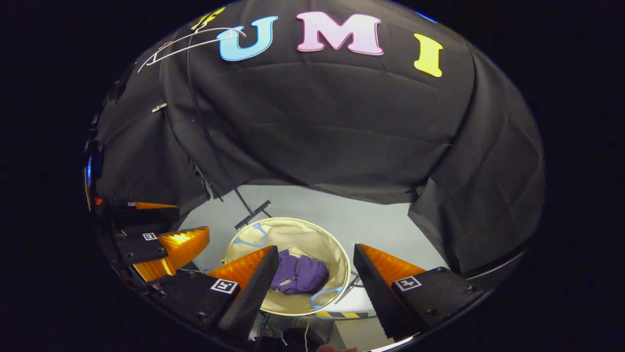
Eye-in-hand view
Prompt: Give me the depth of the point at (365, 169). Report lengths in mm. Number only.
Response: 781

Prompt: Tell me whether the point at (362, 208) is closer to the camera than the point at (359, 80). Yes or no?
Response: No

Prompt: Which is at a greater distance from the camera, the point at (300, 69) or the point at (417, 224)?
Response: point at (417, 224)

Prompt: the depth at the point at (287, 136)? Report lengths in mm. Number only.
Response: 695

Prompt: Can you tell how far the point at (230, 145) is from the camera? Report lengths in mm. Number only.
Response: 773

